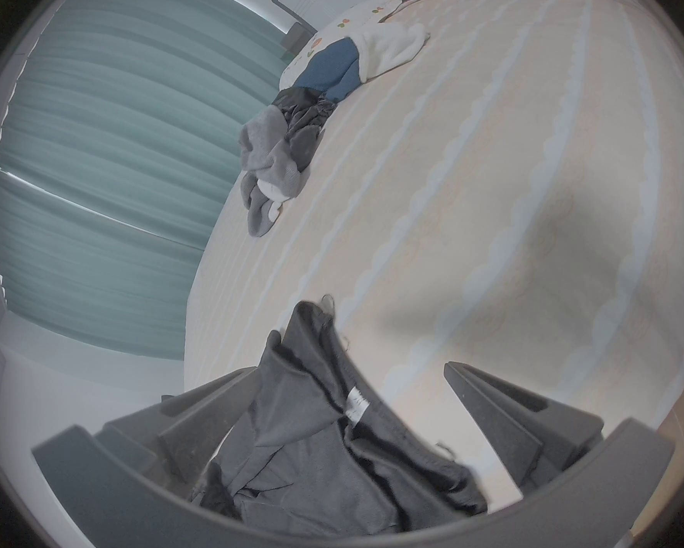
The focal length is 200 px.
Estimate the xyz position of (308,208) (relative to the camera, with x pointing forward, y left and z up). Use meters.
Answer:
(0.279, 0.049, 0.095)

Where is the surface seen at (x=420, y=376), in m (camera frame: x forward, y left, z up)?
(0.120, -0.052, -0.069)

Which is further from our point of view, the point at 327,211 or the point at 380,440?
the point at 327,211

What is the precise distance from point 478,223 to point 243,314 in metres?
0.38

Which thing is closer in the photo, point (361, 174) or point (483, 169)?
point (483, 169)

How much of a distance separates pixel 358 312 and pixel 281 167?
252mm

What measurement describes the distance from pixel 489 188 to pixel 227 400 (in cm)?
19.0

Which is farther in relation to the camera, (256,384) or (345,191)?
(345,191)

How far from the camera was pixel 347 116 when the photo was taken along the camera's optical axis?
11.22 inches

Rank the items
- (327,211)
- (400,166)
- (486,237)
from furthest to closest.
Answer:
(327,211)
(400,166)
(486,237)

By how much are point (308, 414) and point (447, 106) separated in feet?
1.08

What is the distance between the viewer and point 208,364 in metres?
0.48

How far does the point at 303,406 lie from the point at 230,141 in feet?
5.18

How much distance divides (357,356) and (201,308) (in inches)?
33.03

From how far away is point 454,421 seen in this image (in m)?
0.10

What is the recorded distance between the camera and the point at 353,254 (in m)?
0.19

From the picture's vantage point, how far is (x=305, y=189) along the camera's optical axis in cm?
30.5

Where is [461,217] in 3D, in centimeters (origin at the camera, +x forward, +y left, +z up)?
(12.6, -8.5, 4.0)

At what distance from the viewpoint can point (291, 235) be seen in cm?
29.3

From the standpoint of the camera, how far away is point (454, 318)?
4.54 inches

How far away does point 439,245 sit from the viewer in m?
0.13

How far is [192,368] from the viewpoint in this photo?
693 millimetres

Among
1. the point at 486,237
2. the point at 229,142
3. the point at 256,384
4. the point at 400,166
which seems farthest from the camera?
the point at 229,142
